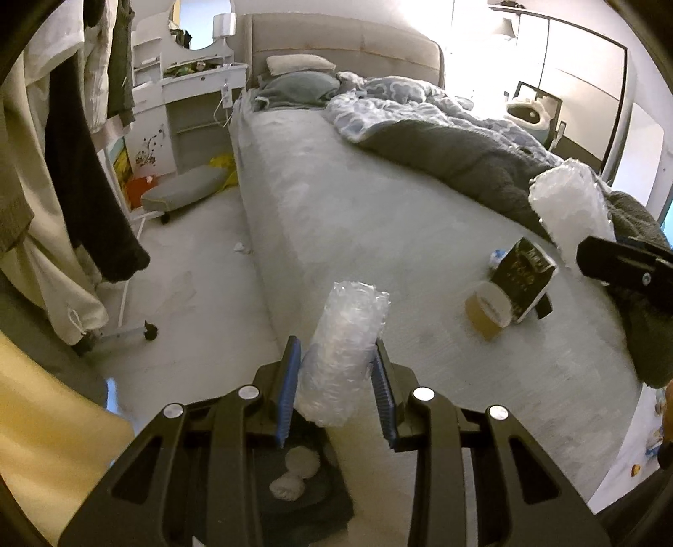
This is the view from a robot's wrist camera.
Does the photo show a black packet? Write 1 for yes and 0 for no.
1
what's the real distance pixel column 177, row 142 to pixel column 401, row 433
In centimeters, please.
178.6 centimetres
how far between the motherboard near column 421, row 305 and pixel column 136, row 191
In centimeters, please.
Can't see any motherboard
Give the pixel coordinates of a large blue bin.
Not in this picture
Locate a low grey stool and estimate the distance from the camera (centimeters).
column 185, row 189, 103.4 centimetres
